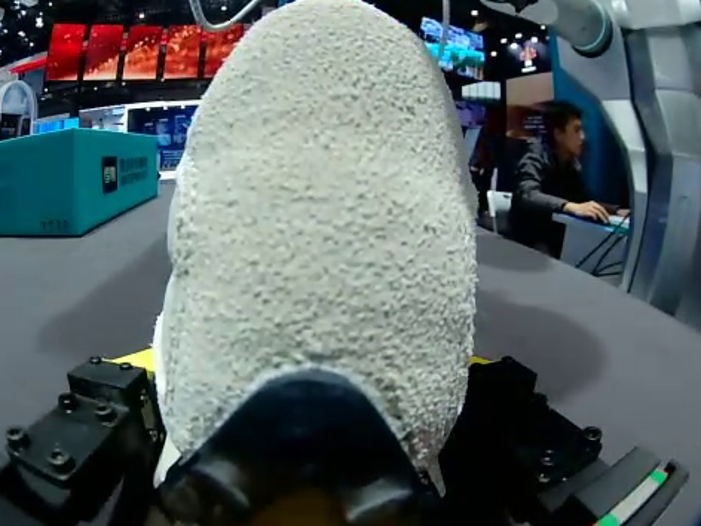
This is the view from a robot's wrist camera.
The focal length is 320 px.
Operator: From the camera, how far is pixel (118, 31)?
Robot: 312.5 centimeters
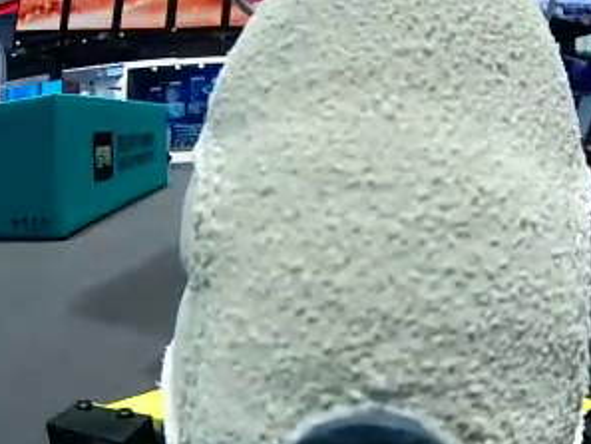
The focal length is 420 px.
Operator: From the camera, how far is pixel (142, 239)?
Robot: 38.0 centimeters
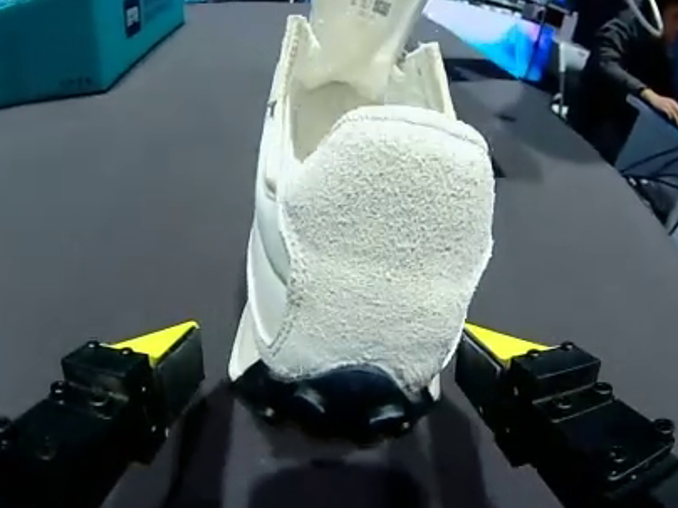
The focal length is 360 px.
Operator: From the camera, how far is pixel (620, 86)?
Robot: 84.6 centimeters
